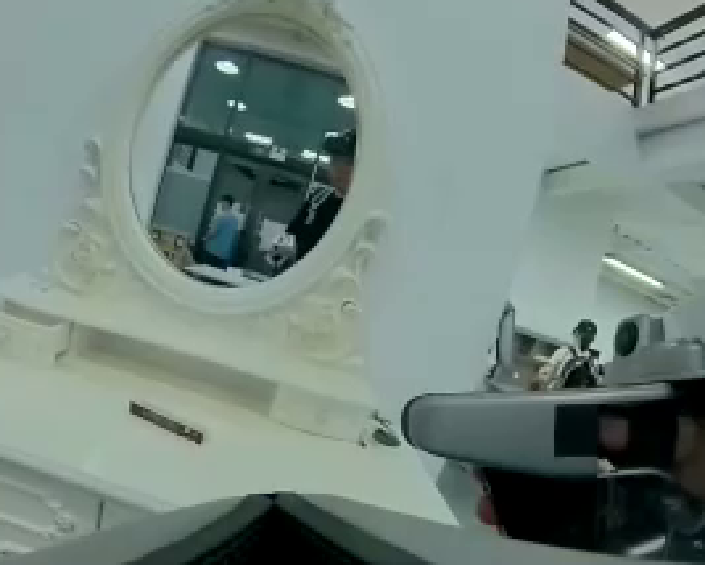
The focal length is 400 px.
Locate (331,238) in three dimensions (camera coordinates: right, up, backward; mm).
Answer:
(-40, 86, -785)

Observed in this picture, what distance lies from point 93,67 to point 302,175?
20.27 inches

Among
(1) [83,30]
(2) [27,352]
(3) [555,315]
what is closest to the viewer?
(2) [27,352]

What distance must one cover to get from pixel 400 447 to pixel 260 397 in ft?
0.96

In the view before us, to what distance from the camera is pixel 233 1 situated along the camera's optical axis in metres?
0.69

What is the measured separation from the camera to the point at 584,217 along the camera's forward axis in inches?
148.81

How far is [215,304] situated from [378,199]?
15.19 inches

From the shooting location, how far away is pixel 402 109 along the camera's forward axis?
815 mm

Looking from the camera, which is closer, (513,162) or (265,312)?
(265,312)

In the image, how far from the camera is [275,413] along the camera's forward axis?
2.239 ft

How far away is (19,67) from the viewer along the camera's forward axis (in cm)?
64.5

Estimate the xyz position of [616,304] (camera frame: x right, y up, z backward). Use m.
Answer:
(2.689, -0.194, -3.858)

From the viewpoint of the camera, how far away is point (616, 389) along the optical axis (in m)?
0.14

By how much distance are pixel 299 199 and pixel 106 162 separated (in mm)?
402

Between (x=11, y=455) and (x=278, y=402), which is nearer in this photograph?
(x=11, y=455)

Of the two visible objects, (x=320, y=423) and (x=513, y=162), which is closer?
(x=320, y=423)

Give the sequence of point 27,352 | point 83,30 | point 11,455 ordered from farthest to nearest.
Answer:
point 83,30
point 27,352
point 11,455

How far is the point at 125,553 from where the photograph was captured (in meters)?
0.06

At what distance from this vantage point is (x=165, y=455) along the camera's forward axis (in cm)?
45.4

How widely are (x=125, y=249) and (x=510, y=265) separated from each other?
0.83 meters

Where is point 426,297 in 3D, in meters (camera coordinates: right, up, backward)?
(0.158, -0.030, -0.862)

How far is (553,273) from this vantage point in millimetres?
3736

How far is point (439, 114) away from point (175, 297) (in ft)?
2.19
